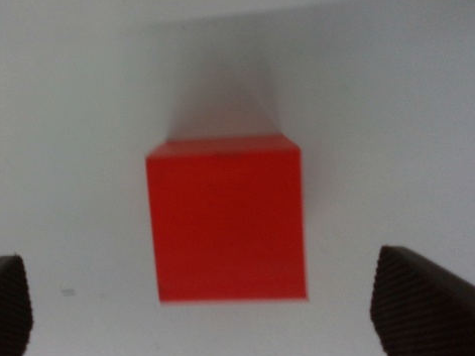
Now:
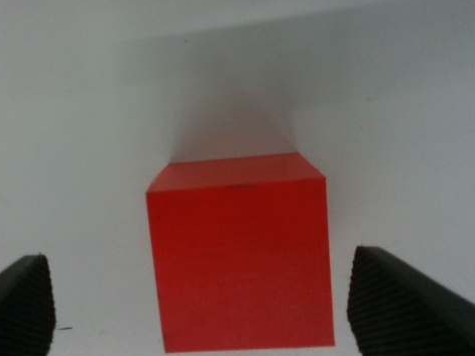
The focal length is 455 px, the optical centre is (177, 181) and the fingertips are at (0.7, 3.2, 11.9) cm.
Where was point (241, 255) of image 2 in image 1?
[227, 218]
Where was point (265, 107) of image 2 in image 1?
[252, 91]
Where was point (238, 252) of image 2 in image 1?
[225, 215]
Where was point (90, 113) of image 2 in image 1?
[95, 91]
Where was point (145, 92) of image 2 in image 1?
[146, 73]
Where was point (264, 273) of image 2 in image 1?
[247, 235]
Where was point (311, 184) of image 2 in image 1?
[288, 154]
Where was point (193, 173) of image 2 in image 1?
[187, 147]
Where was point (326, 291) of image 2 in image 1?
[300, 252]
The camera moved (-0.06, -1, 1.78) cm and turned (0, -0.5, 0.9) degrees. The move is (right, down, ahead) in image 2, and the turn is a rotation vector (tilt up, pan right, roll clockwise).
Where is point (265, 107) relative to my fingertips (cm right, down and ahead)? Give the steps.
In image 1: (252, 91)
Lens distortion: small
Corrected for the turn = (252, 91) rotated by (0, 0.5, -0.9) degrees = (255, 90)
Shift in y = 90 - 107 = -17 px
Pixels from centre = 90 - 181 = -91 px
Depth = (focal length * move down - pixels from centre * move ahead) / shift = (455 * (-1) - (-91) * 1.78) / (-17) = (-455 - (-161.98)) / (-17) = -293.02 / (-17) = 17.2 cm
Right of the camera = (x - centre x) * depth / focal length = (265 - 177) * 17.2 / 455 = 3.3 cm
Down from the camera = (y - centre y) * depth / focal length = (107 - 181) * 17.2 / 455 = -2.8 cm
Offset = (right, down, depth) - fingertips = (3.3, -2.8, 17.2) - (0.7, 3.2, 11.9) = (2.6, -6.0, 5.3) cm
Would the fingertips close on that exact spot? no
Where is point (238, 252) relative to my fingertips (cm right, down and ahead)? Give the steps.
In image 1: (225, 215)
Lens distortion: small
Corrected for the turn = (225, 215) rotated by (0, 0.5, -0.9) degrees = (230, 214)
Shift in y = 214 - 252 = -38 px
Pixels from centre = 214 - 181 = 33 px
Depth = (focal length * move down - pixels from centre * move ahead) / shift = (455 * (-1) - 33 * 1.78) / (-38) = (-455 - 58.74) / (-38) = -513.74 / (-38) = 13.5 cm
Right of the camera = (x - centre x) * depth / focal length = (238 - 177) * 13.5 / 455 = 1.8 cm
Down from the camera = (y - centre y) * depth / focal length = (252 - 181) * 13.5 / 455 = 2.1 cm
Offset = (right, down, depth) - fingertips = (1.8, 2.1, 13.5) - (0.7, 3.2, 11.9) = (1.1, -1.1, 1.6) cm
Would the fingertips close on that exact spot? no
